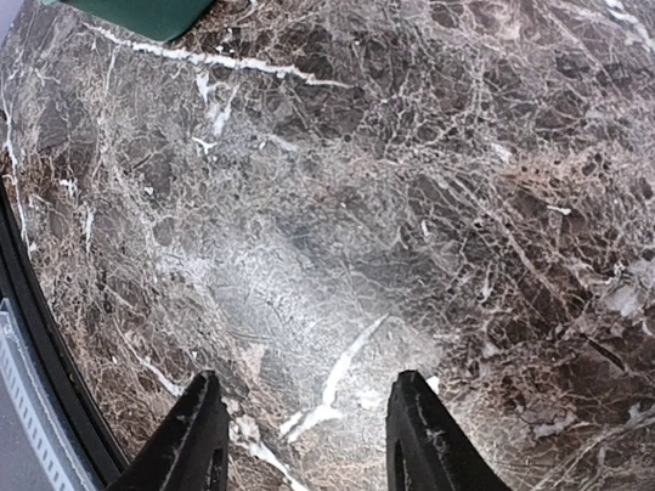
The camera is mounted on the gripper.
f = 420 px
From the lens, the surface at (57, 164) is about 27.5 centimetres away.
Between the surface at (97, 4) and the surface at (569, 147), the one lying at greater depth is the surface at (97, 4).
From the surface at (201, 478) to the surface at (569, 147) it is 14.8 centimetres.
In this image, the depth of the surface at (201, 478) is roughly 6.0 centimetres.
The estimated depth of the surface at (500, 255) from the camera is 13.9 centimetres.
